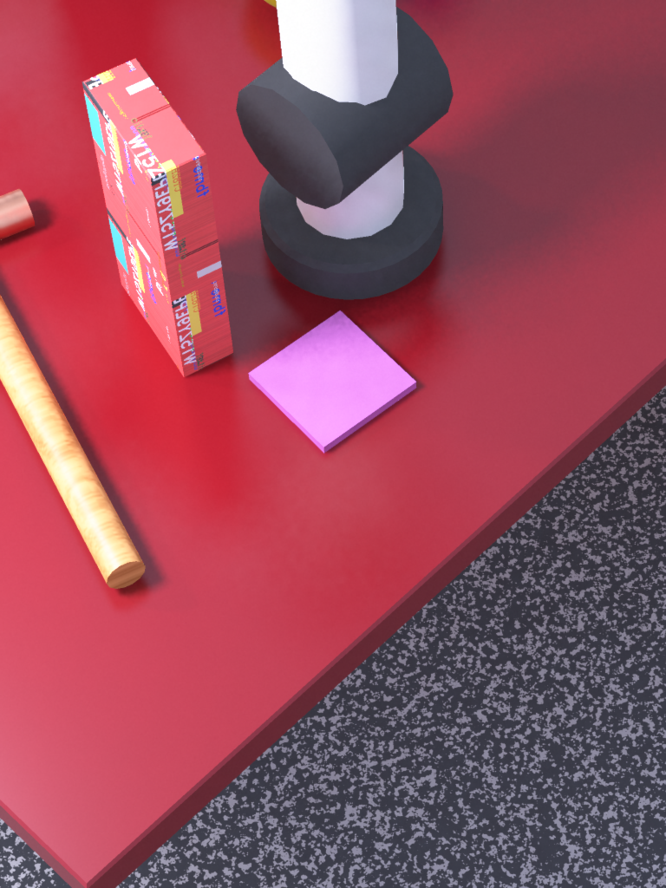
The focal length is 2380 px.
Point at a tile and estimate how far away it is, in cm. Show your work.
Pixel: (332, 381)
Edges: (285, 414), (379, 347)
Apparent span = sqrt((379 - 285)^2 + (414 - 347)^2) = 115 px
Real span ≈ 7.6 cm
Distance = focal length * real span / apparent span = 2380 * 7.6 / 115 = 157.3 cm
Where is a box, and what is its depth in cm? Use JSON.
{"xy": [160, 215], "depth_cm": 137.1}
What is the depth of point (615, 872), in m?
2.043
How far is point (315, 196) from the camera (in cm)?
145.6
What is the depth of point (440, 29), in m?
1.660
